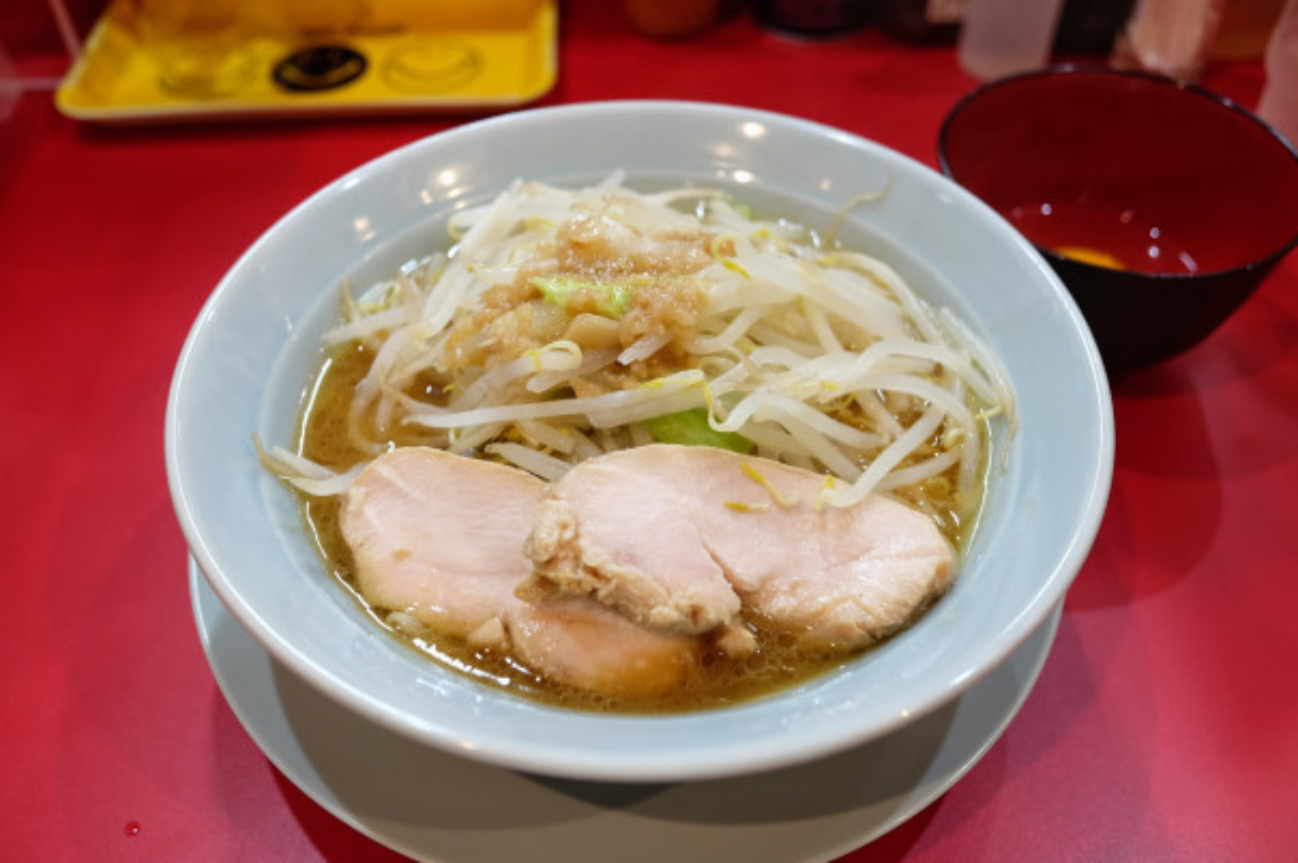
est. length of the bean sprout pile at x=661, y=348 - 16.1cm.
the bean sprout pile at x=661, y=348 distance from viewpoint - 29.2cm.
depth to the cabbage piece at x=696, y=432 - 28.9cm.
